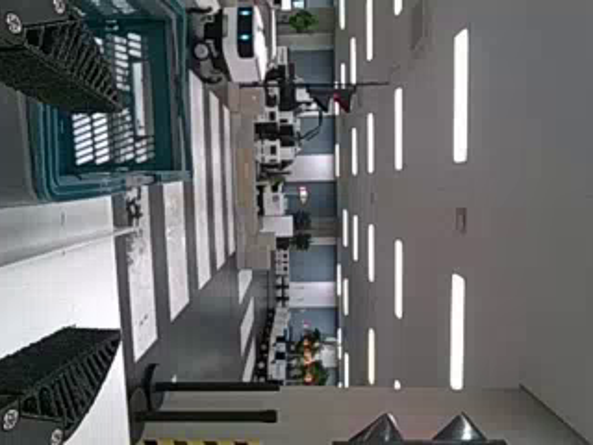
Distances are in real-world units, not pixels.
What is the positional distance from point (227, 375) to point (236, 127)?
154.53 inches

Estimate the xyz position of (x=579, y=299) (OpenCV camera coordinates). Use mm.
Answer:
(1662, 455, 2488)

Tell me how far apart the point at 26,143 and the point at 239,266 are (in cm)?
657.3

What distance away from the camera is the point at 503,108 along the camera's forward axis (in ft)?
10.880

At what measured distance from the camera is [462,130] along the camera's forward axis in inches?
160.11

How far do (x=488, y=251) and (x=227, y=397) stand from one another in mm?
2509

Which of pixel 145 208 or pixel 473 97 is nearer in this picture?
pixel 145 208

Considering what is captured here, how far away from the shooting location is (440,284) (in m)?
4.827

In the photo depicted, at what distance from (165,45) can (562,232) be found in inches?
111.54

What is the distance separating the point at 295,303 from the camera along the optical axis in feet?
36.963

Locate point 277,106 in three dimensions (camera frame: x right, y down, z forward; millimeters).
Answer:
(-470, -2681, 9270)

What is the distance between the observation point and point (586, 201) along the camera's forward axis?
95.10 inches

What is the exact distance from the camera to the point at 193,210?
397.9cm

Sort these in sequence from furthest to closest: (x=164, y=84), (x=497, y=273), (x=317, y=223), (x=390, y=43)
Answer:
(x=317, y=223)
(x=390, y=43)
(x=497, y=273)
(x=164, y=84)

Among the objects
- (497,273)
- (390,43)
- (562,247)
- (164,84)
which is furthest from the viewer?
(390,43)

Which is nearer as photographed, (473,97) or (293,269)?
(473,97)

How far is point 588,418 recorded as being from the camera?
243.8cm

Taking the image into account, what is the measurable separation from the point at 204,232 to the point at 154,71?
401.4cm

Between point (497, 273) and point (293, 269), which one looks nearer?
point (497, 273)

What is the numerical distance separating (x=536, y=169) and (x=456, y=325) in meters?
1.967

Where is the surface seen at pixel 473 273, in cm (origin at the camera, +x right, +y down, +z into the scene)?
(166.2, 48.3, 392.6)

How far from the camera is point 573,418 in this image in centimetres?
255.5

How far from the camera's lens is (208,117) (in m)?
4.723
